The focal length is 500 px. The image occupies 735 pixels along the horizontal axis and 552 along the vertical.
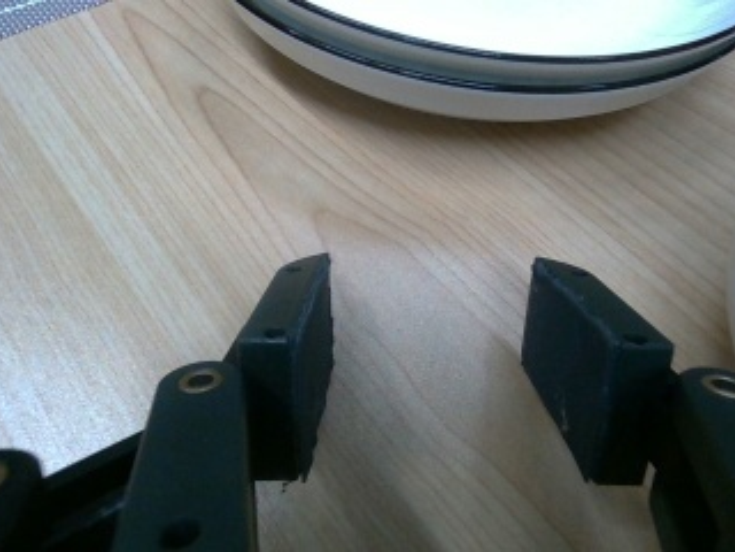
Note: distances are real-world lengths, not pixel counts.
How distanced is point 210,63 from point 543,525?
0.155m

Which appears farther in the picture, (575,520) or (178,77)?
(178,77)

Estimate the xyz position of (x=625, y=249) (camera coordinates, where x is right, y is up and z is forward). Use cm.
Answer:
(6.6, 0.7, 12.6)

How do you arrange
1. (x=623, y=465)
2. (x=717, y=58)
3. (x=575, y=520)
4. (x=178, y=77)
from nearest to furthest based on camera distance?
1. (x=623, y=465)
2. (x=575, y=520)
3. (x=717, y=58)
4. (x=178, y=77)

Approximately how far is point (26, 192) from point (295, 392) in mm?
106

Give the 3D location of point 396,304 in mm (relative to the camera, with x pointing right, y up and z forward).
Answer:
(7, -7, 116)

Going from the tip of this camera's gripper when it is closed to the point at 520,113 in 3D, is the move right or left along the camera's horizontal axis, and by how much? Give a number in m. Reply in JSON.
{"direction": "right", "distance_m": 0.024}

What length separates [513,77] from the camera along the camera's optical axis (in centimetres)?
10.6

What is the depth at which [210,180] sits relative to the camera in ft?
0.438

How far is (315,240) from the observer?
12.5 centimetres

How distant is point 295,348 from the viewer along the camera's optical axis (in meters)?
0.067

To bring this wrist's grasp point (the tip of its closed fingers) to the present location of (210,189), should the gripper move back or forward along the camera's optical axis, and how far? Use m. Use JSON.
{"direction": "forward", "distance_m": 0.020}

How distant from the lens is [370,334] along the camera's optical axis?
112 mm

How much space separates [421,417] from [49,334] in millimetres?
82

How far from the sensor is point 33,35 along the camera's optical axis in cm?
16.2

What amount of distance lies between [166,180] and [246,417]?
0.091 metres

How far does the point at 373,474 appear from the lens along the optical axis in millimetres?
97

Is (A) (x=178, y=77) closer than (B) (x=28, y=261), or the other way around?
(B) (x=28, y=261)

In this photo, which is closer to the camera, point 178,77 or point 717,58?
point 717,58

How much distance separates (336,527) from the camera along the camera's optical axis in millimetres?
92

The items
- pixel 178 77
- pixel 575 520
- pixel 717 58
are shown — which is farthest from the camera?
pixel 178 77

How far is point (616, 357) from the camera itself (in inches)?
2.60

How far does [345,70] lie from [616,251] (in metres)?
0.081

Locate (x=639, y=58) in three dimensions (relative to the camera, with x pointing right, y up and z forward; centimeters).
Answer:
(5.8, 4.6, 10.4)

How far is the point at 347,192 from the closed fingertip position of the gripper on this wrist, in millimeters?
39

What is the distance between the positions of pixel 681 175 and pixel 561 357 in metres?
0.094

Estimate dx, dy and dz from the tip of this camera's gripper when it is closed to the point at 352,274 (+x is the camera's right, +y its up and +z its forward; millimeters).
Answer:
(-15, 7, 8)
